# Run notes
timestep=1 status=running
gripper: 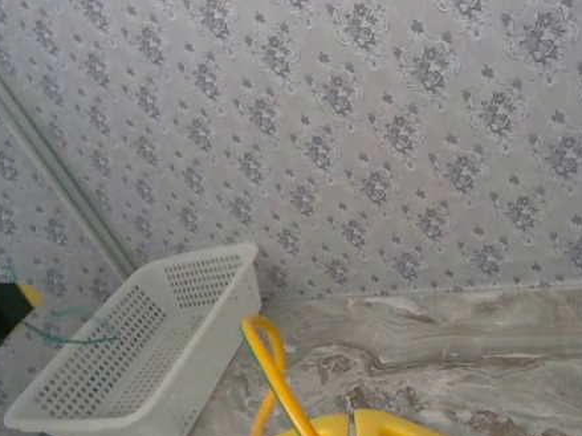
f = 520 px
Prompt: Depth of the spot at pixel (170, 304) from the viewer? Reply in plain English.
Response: Approximately 94.1 cm.

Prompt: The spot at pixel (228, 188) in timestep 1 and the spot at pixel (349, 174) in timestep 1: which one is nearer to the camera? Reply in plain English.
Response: The spot at pixel (349, 174) in timestep 1 is closer to the camera.

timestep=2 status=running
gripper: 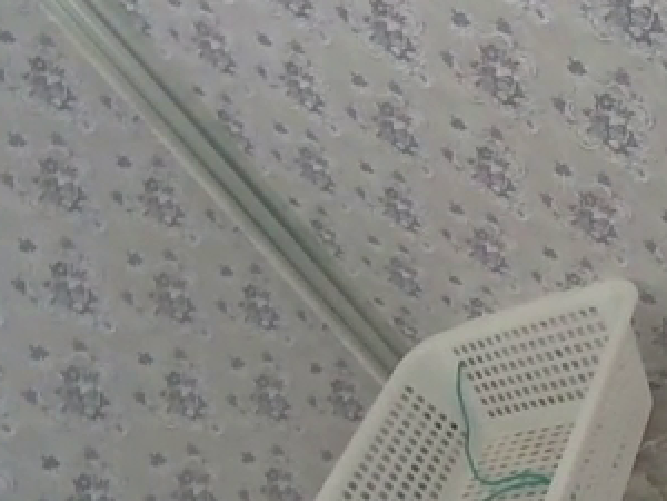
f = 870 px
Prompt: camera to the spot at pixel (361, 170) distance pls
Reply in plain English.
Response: It's roughly 76.3 cm from the lens.

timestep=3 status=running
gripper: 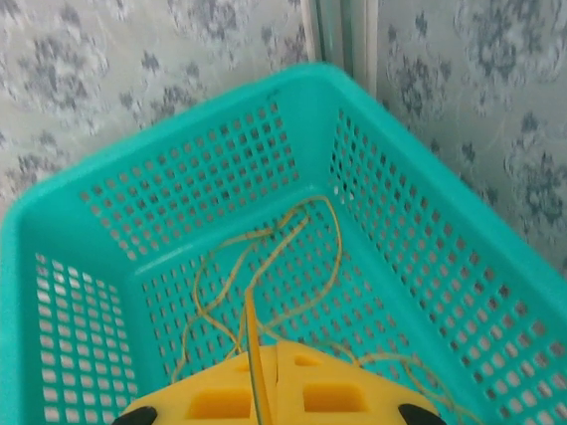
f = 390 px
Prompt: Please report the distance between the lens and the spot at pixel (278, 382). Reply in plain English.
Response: It's about 7.1 cm away.

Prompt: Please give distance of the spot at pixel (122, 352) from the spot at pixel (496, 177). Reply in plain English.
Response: I'd say 28.0 cm.

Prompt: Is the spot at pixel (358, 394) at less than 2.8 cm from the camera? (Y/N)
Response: N

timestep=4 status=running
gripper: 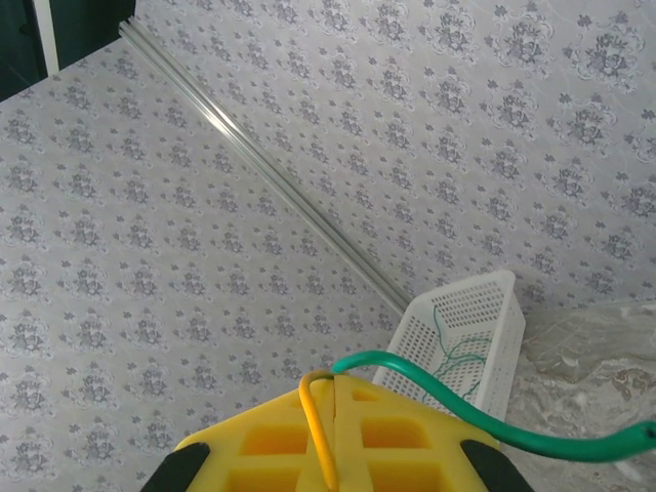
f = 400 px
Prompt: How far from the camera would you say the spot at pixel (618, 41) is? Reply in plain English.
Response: Estimated at 41.5 cm.

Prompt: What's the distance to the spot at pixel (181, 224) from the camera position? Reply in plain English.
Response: 77.3 cm.

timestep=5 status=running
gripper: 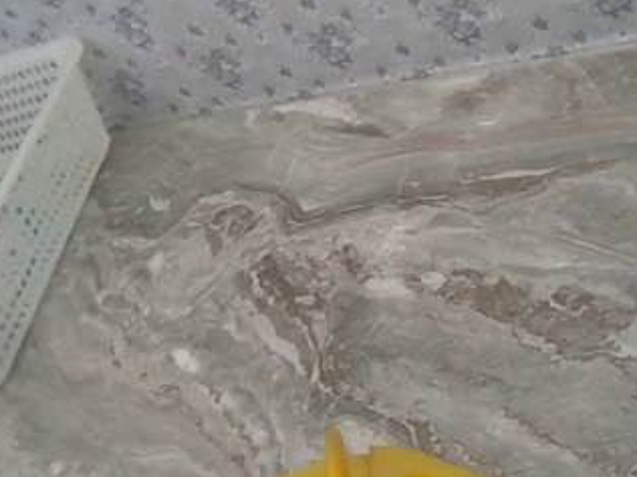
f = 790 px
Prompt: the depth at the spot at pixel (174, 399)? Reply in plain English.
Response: Somewhere near 54.9 cm.

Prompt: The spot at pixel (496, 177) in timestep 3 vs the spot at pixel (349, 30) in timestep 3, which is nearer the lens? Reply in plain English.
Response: Going with the spot at pixel (496, 177) in timestep 3.

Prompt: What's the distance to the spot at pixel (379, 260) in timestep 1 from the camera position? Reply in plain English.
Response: Close to 73.7 cm.

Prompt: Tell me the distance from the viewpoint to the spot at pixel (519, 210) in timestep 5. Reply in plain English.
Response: Estimated at 50.8 cm.

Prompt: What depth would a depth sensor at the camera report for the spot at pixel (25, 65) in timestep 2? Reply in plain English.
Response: Close to 77.8 cm.

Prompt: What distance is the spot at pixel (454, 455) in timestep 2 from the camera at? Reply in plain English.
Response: I'd estimate 78.9 cm.

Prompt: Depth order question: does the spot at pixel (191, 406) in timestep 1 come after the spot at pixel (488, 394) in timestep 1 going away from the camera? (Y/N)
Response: Y

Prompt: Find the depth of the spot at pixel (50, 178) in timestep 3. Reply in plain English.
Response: Depth: 27.5 cm.

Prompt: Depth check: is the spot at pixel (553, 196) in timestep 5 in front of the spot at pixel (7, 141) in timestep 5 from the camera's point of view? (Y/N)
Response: Y

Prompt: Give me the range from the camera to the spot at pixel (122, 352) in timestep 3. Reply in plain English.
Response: Close to 27.6 cm.

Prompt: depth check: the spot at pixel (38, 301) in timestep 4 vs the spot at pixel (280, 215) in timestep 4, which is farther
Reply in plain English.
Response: The spot at pixel (280, 215) in timestep 4.

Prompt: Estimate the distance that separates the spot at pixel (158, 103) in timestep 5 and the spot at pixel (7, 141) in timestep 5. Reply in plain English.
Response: Around 17.7 cm, point to point.

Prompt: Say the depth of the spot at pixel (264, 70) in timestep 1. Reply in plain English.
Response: Around 64.9 cm.

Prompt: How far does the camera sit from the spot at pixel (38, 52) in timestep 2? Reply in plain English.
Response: Around 78.9 cm.

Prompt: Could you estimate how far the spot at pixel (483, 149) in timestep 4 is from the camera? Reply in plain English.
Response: The camera is 58.7 cm from the spot at pixel (483, 149) in timestep 4.

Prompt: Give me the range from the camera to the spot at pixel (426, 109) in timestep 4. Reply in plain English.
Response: 59.1 cm or so.

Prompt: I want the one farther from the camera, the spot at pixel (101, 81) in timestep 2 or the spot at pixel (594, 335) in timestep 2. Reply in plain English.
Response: My answer is the spot at pixel (101, 81) in timestep 2.

